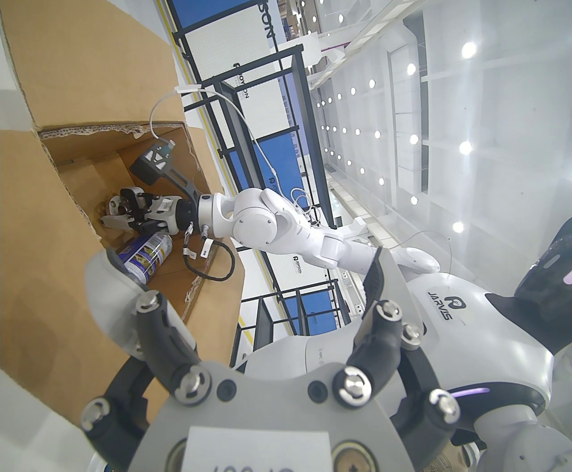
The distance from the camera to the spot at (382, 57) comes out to 4451 mm.
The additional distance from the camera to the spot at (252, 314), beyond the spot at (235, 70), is 1879 mm.
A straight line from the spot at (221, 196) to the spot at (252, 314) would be 2519 mm long.
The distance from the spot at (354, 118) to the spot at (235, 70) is 6253 mm.
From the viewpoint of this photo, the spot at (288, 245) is 411 mm away.
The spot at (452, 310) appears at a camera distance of 380 mm.
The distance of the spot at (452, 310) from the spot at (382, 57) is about 6170 mm.
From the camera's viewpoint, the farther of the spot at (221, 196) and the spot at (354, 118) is the spot at (354, 118).
